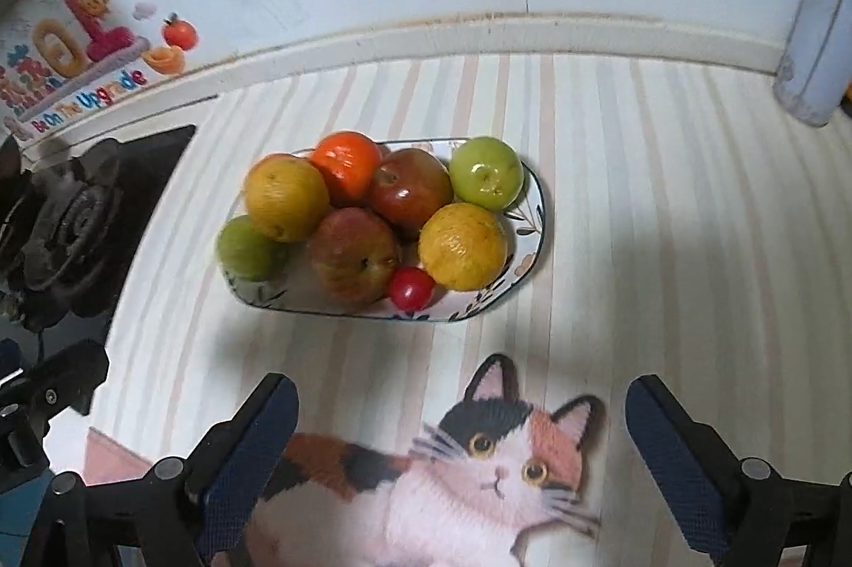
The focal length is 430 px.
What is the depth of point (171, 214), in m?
0.416
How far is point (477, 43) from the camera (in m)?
0.425
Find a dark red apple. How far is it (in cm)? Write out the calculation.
Pixel: (353, 247)
Endpoints: (331, 213), (380, 297)
Size in pixels = sqrt((380 - 331)**2 + (297 - 213)**2) = 97 px
True size ~ 6.5 cm
Depth = focal length * true size / size in pixels = 430 * 6.5 / 97 = 28.8 cm
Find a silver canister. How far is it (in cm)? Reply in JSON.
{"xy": [807, 81], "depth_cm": 29.4}
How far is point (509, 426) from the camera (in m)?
0.263
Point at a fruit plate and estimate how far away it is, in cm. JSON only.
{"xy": [295, 290], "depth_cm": 32.5}
